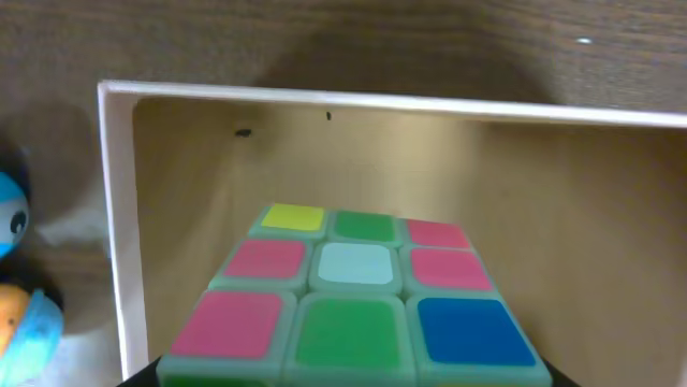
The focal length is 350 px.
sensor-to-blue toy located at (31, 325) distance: 19.5 centimeters
